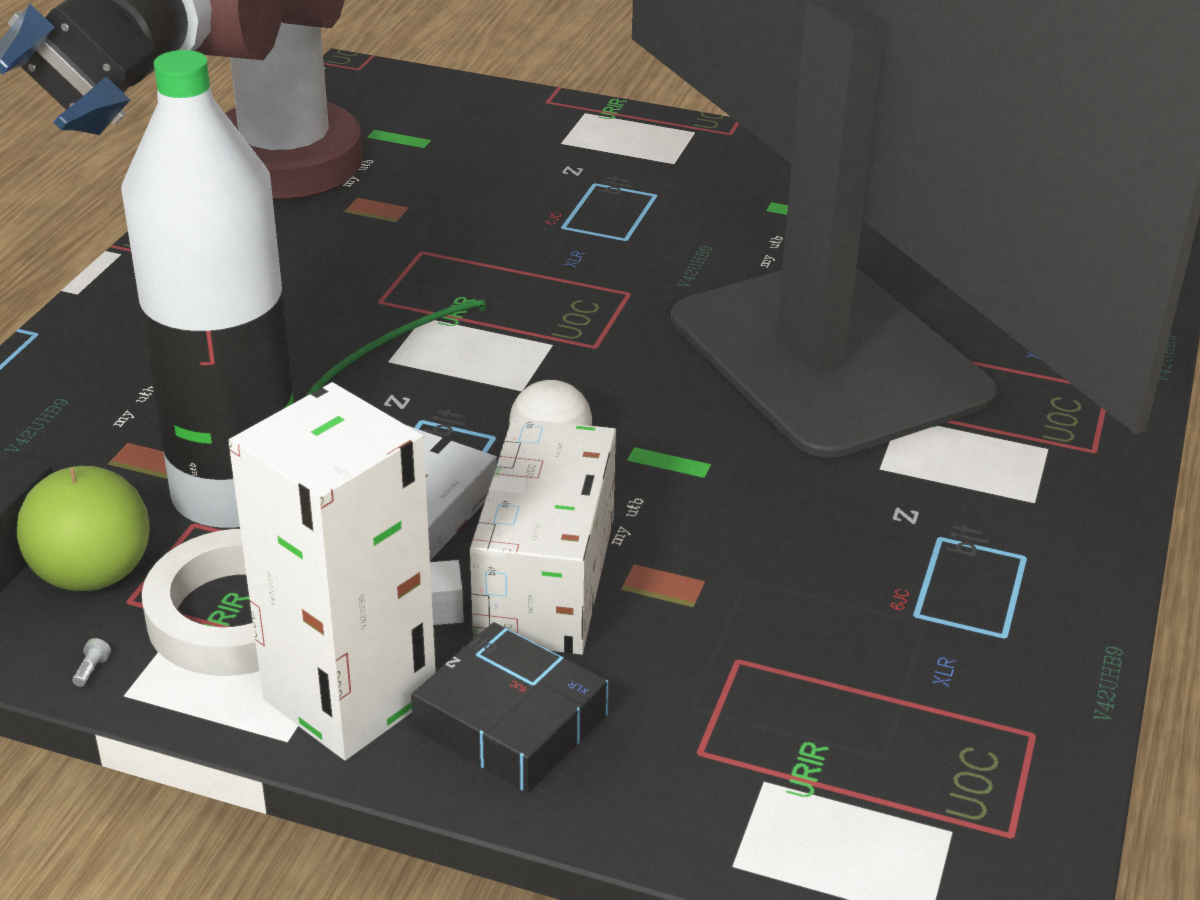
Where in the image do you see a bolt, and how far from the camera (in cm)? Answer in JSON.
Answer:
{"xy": [93, 657], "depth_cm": 107.6}

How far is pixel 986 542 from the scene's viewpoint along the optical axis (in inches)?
46.98

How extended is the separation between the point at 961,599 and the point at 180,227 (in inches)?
20.98

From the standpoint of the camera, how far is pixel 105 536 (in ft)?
3.605

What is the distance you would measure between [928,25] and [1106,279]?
20.7cm

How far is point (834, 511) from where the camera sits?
47.89 inches

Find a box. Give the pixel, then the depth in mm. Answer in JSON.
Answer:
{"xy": [544, 533], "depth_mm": 1074}

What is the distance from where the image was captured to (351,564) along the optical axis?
95.5cm

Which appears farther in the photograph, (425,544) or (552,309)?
(552,309)

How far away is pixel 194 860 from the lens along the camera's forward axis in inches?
73.78

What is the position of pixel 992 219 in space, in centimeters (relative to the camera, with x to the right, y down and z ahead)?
(24.6, -14.4, 113.3)

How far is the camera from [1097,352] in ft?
3.538

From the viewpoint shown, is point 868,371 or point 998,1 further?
point 868,371

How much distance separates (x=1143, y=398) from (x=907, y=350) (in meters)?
0.318

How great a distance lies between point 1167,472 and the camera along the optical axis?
1257 millimetres

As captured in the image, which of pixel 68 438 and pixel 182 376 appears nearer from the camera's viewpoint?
pixel 182 376

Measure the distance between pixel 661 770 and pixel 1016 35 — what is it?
47.7 cm

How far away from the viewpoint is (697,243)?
58.85 inches

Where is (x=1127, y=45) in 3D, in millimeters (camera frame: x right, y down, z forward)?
(287, -220, 985)
